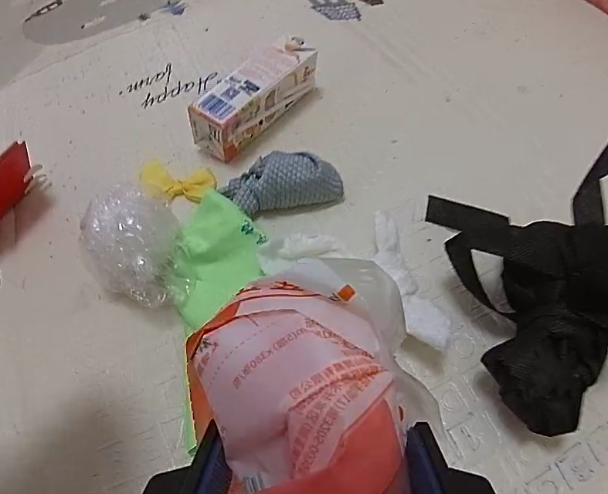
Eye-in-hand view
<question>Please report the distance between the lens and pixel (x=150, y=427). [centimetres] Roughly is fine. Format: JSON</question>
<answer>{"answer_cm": 26}</answer>
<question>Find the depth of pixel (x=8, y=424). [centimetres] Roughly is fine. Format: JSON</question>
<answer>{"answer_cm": 26}</answer>
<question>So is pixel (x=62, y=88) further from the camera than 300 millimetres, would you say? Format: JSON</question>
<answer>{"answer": true}</answer>
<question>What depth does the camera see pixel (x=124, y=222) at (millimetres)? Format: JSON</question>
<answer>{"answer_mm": 282}</answer>
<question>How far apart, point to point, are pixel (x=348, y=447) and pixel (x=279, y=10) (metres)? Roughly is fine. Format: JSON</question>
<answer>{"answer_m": 0.55}</answer>
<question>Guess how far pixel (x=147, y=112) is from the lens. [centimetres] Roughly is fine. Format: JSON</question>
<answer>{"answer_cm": 44}</answer>
